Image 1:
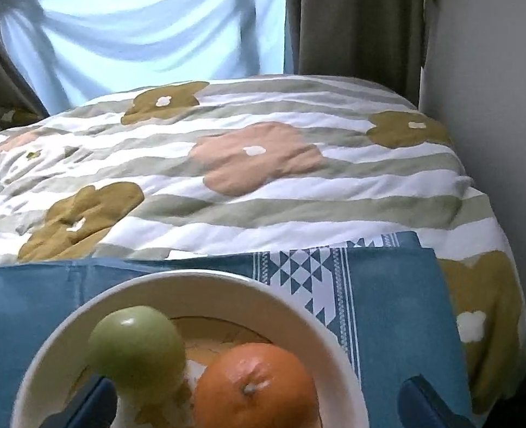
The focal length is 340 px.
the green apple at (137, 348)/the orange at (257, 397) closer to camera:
The orange.
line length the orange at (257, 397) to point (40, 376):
5.5 in.
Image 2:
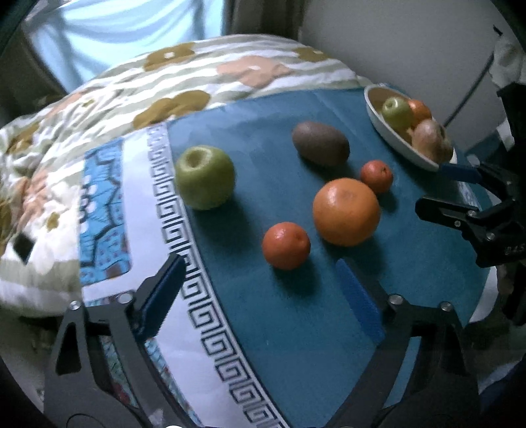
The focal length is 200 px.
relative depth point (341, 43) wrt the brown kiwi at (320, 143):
25.8 in.
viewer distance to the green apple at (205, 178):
5.6 in.
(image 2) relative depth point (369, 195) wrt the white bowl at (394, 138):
-2.7 in.
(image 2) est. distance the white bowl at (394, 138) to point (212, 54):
34.1 in.
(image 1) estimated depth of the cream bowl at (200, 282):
7.9 in.
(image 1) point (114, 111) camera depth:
40.3 in.
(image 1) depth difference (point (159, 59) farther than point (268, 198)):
26.9 in.
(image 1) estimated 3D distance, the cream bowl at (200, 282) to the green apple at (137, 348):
2.5 in.
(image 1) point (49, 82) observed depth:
50.9 in.
